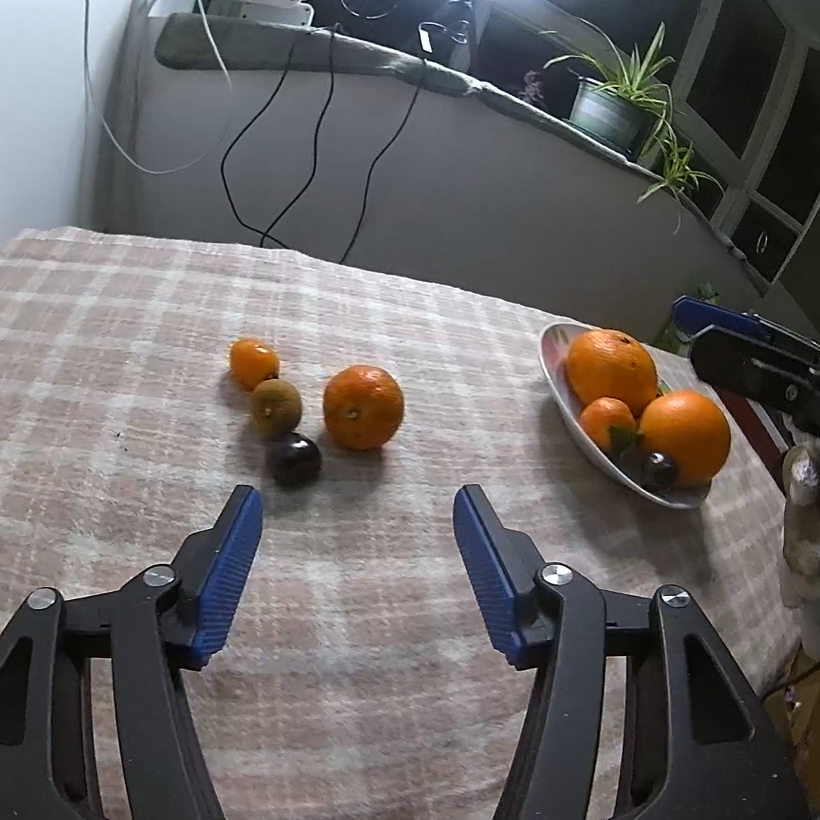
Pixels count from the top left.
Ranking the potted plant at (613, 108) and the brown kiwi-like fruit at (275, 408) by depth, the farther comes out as the potted plant.
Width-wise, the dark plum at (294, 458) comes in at 0.024 m.
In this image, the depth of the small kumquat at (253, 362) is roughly 0.208 m.
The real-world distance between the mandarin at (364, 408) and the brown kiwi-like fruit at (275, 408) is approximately 0.040 m.
